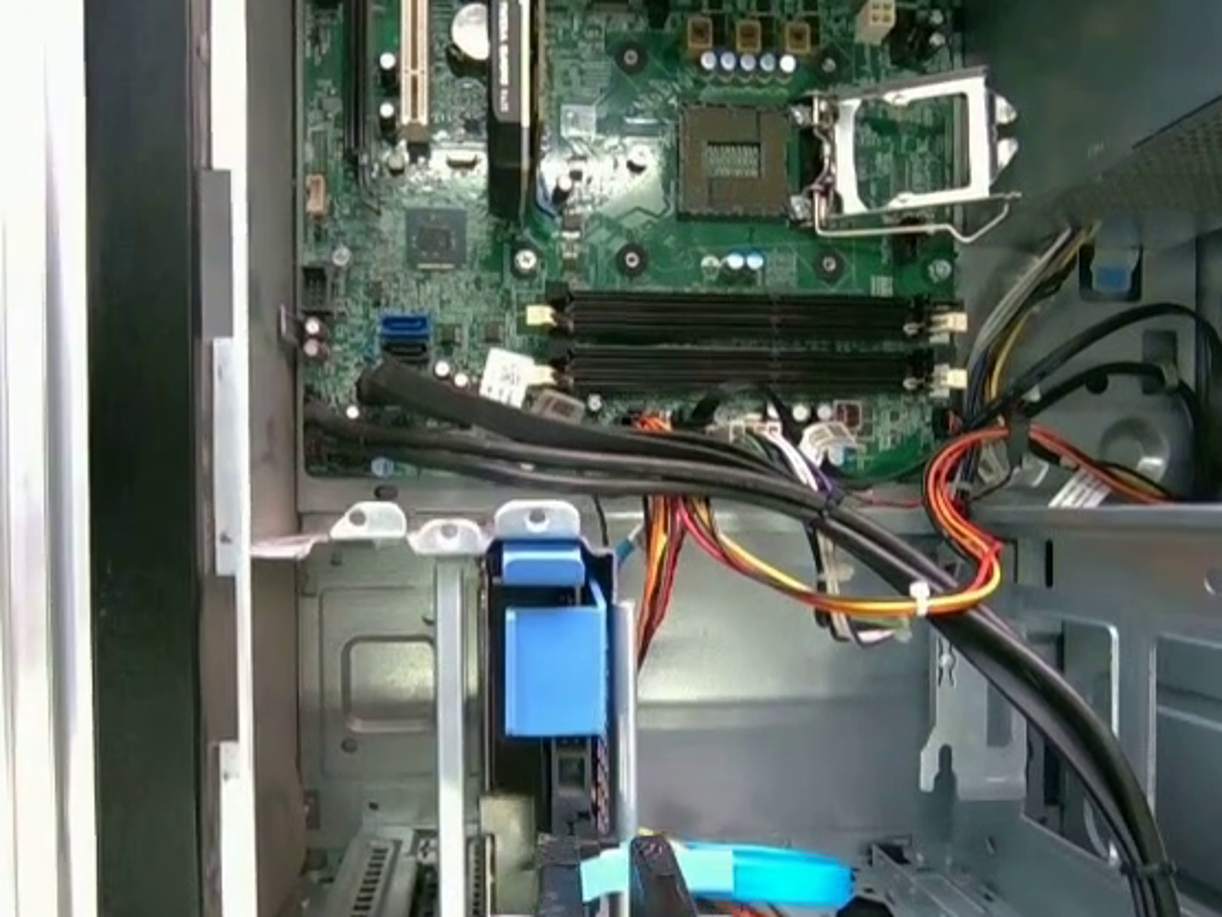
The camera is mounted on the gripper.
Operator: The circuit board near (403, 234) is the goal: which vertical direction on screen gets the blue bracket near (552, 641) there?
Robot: up
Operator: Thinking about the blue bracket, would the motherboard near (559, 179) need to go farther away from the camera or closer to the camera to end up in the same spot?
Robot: closer
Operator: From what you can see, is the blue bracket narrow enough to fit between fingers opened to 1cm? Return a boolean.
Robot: False
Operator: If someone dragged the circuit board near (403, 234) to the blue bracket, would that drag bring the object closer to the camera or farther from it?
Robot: closer
